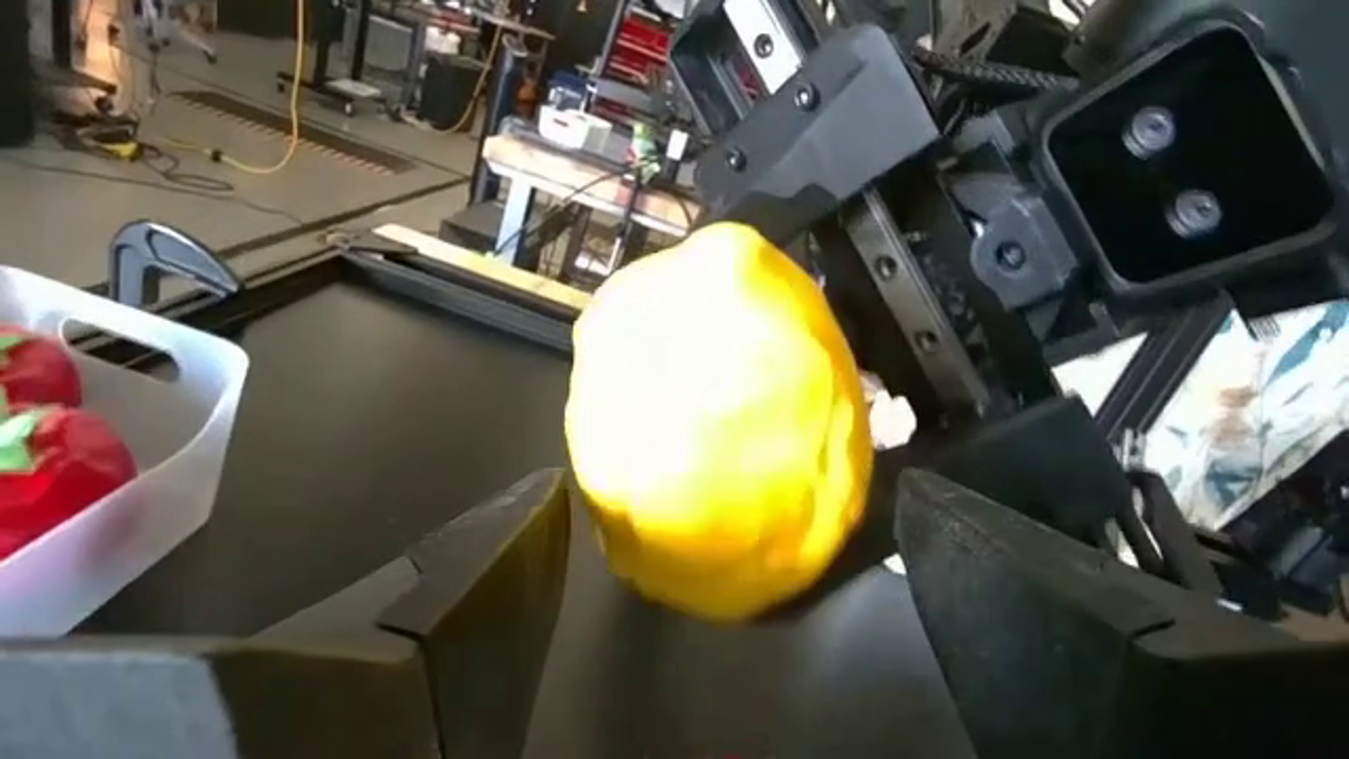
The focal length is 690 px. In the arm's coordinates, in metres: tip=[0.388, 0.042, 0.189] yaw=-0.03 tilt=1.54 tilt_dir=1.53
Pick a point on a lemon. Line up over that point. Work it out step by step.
Lemon: at (719, 422)
Going straight down, the gripper lands at: (741, 504)
Error right in the picture ~ -0.010 m
Error up in the picture ~ -0.005 m, after correcting for the viewing angle (in raw pixels, the point is above the landing spot)
Picture right, in the arm's axes = (cos(yaw), sin(yaw)) = (cos(-0.03), sin(-0.03)) = (1.000, -0.030)
Picture up, in the arm's axes = (-sin(yaw), cos(yaw)) = (0.030, 1.000)
Move = error right * picture right + error up * picture up = -0.010 * (1.000, -0.030) + (-0.005) * (0.030, 1.000) = (-0.010, -0.005) m
New position = tip + move = (0.388, 0.042) + (-0.010, -0.005) = (0.378, 0.037) m
Length of the move = sqrt((-0.010)**2 + (-0.005)**2) = 0.011 m
Lined up already (within 0.02 m)? 0.011 < 0.02, so yes
